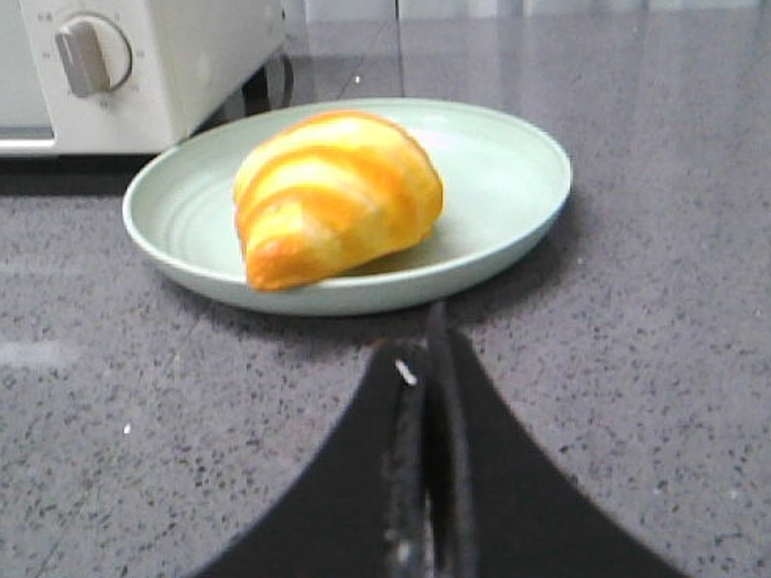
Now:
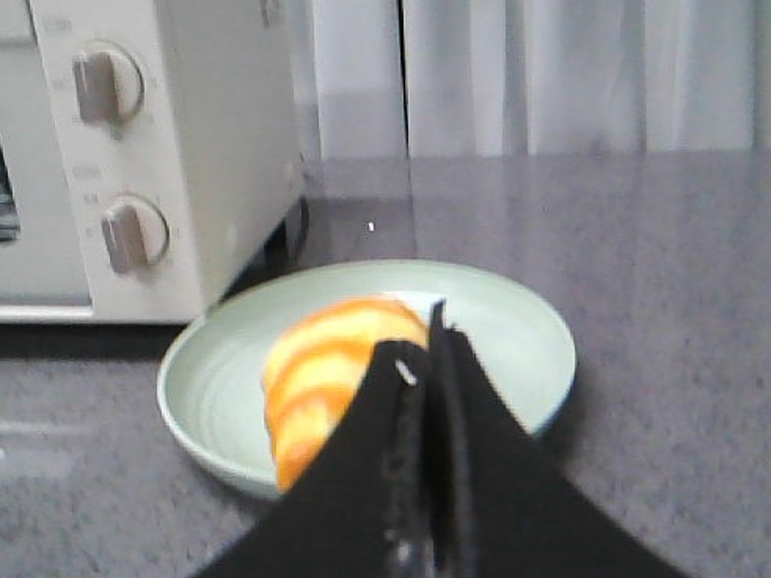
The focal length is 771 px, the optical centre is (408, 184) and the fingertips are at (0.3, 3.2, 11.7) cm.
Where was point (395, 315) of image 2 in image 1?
[379, 124]
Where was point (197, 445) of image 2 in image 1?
[163, 254]
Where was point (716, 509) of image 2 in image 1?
[719, 313]
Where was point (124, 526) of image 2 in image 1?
[89, 338]
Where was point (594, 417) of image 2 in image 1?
[589, 236]
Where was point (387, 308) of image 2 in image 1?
[370, 118]
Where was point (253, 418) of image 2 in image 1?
[227, 233]
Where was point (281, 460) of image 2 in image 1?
[251, 257]
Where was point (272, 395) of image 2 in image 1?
[243, 201]
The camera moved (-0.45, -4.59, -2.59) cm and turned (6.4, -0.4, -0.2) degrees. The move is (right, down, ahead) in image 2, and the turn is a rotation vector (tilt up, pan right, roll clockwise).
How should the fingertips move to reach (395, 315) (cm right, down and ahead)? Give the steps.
In image 1: (379, 124)
Lens distortion: small
With the camera's turn undone = (379, 124) rotated by (-6.4, 0.4, 0.2) degrees = (385, 210)
Parallax in y = 210 - 315 = -105 px
Pixels from centre = 210 - 184 = 26 px
Depth = (focal length * move down - pixels from centre * move ahead) / parallax = (771 * (-4.59) - 26 * (-2.59)) / (-105) = (-3538.89 - (-67.34)) / (-105) = -3471.55 / (-105) = 33.1 cm
Right of the camera = (x - centre x) * depth / focal length = (395 - 408) * 33.1 / 771 = -0.6 cm
Down from the camera = (y - centre y) * depth / focal length = (315 - 184) * 33.1 / 771 = 5.6 cm
From the fingertips = (right, down, depth) - fingertips = (-0.6, 5.6, 33.1) - (0.3, 3.2, 11.7) = (-0.9, 2.4, 21.4) cm
Would the fingertips close on that exact spot? no
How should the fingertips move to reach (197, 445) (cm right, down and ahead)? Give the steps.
In image 1: (163, 254)
Lens distortion: small
With the camera's turn undone = (163, 254) rotated by (-6.4, 0.4, 0.2) degrees = (165, 341)
Parallax in y = 341 - 445 = -104 px
Pixels from centre = 341 - 184 = 157 px
Depth = (focal length * move down - pixels from centre * move ahead) / parallax = (771 * (-4.59) - 157 * (-2.59)) / (-104) = (-3538.89 - (-406.63)) / (-104) = -3132.26 / (-104) = 30.1 cm
Right of the camera = (x - centre x) * depth / focal length = (197 - 408) * 30.1 / 771 = -8.2 cm
Down from the camera = (y - centre y) * depth / focal length = (445 - 184) * 30.1 / 771 = 10.2 cm
From the fingertips = (right, down, depth) - fingertips = (-8.2, 10.2, 30.1) - (0.3, 3.2, 11.7) = (-8.5, 7.0, 18.4) cm
Would the fingertips close on that exact spot? no
